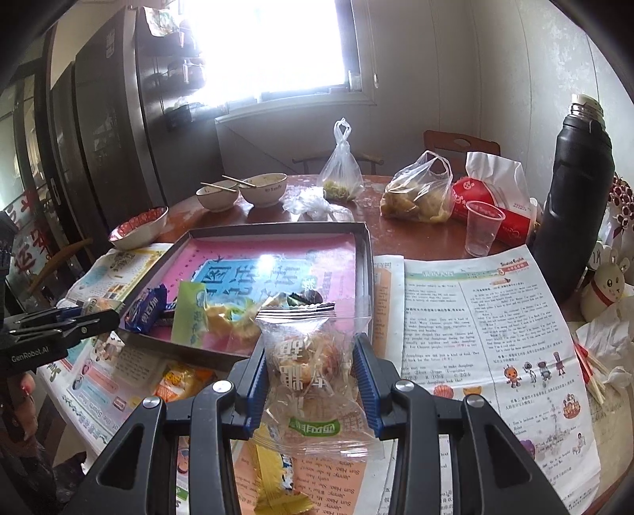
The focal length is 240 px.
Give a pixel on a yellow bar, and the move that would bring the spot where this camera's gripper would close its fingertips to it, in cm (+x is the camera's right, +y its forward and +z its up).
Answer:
(274, 479), offset (-2.7, -1.4, -9.4)

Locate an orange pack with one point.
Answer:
(180, 380)

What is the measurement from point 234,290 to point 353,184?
34.1 centimetres

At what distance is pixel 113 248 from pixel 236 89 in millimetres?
1196

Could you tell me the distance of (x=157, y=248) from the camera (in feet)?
1.419

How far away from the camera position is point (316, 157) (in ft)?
3.998

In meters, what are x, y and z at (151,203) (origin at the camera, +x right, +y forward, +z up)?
(-0.676, 0.812, 0.305)

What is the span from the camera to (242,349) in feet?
0.659

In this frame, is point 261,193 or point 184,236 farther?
point 261,193

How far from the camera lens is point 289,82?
1045 mm

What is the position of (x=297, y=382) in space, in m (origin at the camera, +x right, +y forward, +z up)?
(-0.007, 0.091, -0.042)

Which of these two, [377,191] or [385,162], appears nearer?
[377,191]

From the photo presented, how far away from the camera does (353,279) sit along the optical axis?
0.282 m

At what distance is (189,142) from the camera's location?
95.5cm

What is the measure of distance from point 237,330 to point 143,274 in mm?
291

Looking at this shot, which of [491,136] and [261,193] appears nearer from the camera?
[261,193]

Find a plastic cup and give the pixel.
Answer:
(481, 228)

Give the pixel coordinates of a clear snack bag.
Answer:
(311, 369)

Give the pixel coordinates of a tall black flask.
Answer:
(576, 190)

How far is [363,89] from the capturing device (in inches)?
37.86

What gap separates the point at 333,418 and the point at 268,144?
142.5 centimetres

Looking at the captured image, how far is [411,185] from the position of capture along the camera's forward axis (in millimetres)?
403
